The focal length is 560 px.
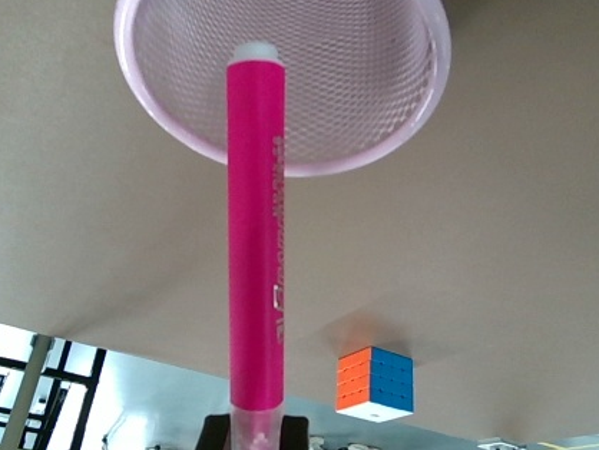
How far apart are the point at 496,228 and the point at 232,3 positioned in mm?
244

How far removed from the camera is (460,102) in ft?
0.918

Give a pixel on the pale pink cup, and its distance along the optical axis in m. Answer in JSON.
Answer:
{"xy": [283, 30], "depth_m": 0.213}

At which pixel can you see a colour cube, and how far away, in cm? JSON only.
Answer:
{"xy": [374, 380], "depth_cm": 55.8}

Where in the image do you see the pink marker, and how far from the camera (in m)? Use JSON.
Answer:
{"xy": [255, 218], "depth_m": 0.136}

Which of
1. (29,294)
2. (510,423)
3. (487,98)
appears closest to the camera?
(487,98)

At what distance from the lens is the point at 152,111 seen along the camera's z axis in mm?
164

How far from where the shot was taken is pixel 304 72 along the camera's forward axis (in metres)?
0.202

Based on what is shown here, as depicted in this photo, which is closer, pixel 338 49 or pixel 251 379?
pixel 251 379

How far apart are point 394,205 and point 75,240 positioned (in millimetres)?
243

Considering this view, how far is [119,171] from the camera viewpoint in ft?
1.134

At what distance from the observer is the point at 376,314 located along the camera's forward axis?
1.655 feet

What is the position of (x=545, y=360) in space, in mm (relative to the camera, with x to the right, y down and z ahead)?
(255, 141, 575)

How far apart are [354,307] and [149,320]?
0.211m

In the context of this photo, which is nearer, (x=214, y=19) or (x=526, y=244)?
(x=214, y=19)

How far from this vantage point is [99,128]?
313 mm

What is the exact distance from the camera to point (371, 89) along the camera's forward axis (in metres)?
0.183

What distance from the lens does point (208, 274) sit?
1.503ft

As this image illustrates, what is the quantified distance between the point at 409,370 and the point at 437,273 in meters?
0.198

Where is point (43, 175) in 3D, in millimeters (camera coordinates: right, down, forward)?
(-165, -32, 355)
